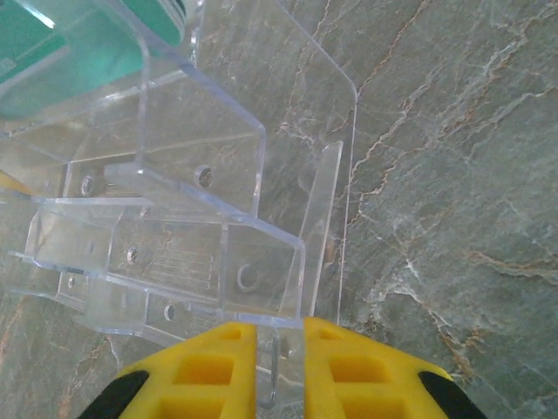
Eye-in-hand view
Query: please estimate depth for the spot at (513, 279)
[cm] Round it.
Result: The depth is 8 cm.
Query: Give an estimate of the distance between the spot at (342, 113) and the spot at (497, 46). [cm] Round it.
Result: Around 5 cm, point to point.
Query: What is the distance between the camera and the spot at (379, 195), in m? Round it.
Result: I'd estimate 0.11 m.
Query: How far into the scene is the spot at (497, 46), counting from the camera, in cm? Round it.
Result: Approximately 9 cm.
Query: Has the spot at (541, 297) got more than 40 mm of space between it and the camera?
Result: yes
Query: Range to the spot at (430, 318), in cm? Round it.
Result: Looks like 9 cm.
